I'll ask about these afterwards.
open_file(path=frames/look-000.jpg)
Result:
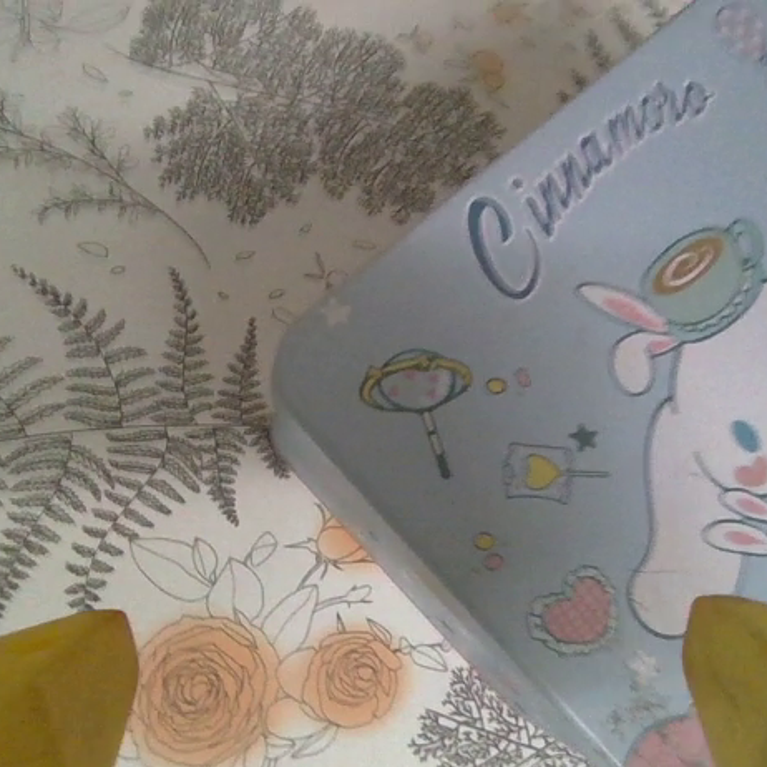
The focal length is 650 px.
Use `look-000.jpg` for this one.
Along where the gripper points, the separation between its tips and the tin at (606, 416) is two inches.
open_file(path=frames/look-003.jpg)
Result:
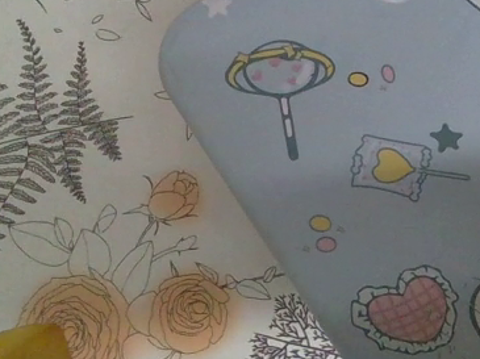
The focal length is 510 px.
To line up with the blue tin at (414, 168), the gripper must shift right.
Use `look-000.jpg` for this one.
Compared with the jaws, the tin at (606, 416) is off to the right.
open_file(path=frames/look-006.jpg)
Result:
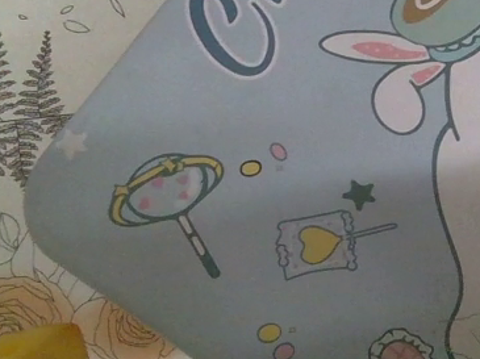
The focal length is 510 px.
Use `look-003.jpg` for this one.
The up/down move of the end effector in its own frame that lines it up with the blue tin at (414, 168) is one inch up.
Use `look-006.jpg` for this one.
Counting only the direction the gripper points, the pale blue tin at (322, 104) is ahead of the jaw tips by one inch.
